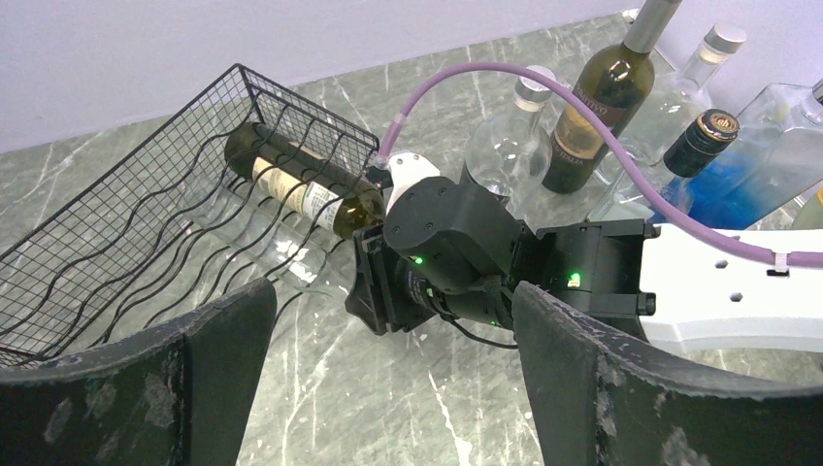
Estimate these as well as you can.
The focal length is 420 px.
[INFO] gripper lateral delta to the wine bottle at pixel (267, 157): Left by 17.1cm
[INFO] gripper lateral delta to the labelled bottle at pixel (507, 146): Right by 10.3cm
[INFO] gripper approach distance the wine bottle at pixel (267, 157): 31.3cm
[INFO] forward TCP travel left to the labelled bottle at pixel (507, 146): 26.4cm
